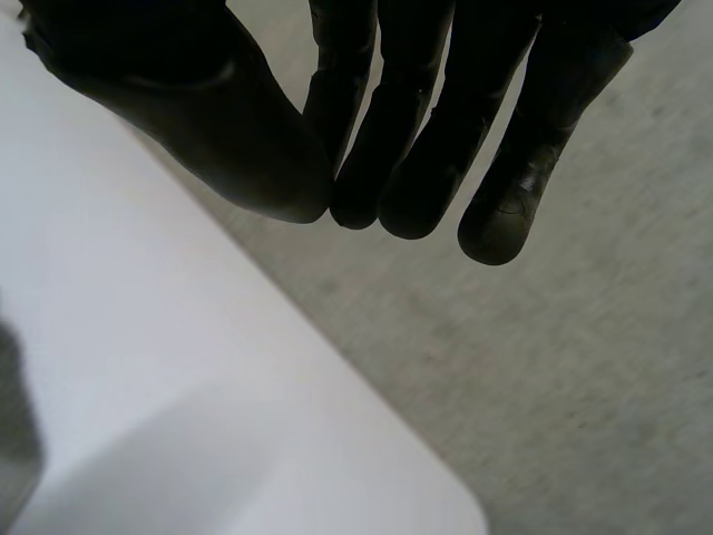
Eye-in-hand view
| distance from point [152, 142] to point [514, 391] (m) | 0.758 |
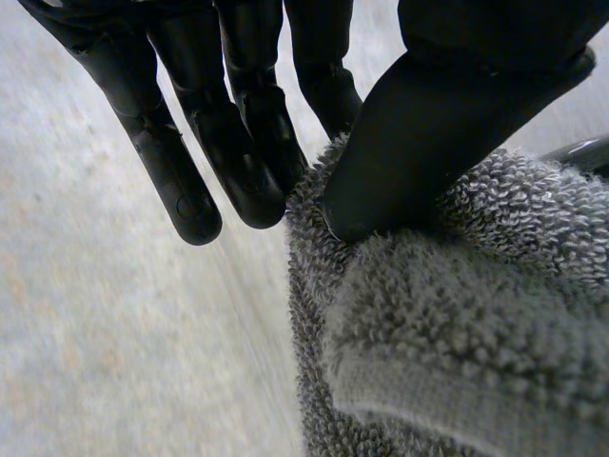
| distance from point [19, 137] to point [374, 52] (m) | 0.698 |
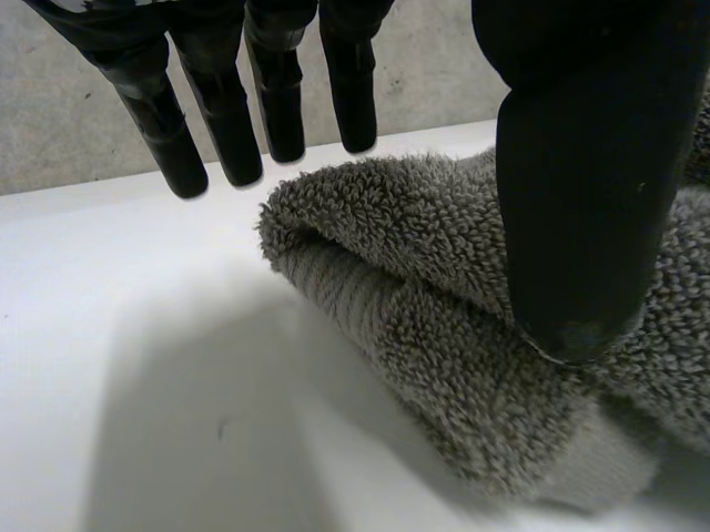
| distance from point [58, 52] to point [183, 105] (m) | 0.139 |
